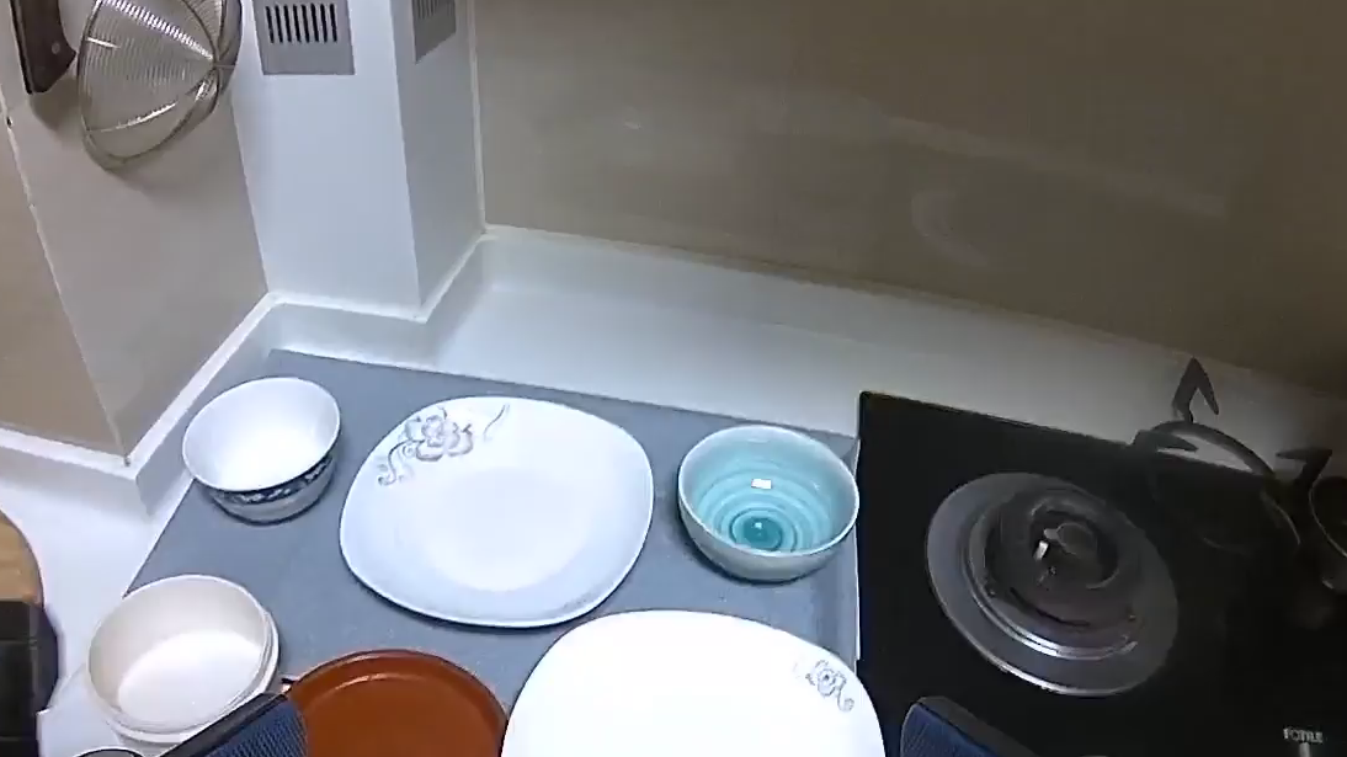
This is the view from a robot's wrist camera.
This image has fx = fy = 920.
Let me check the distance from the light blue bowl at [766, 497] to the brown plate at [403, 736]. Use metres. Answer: About 0.301 m apart.
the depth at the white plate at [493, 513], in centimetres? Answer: It's about 63.6 cm away.
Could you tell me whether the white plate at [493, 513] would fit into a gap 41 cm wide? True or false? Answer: True.
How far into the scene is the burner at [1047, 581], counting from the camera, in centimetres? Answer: Depth: 56.6 cm.
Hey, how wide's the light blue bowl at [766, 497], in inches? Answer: I'd estimate 4.8 in.
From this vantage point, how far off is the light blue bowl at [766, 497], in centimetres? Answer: I'd say 64.6 cm.
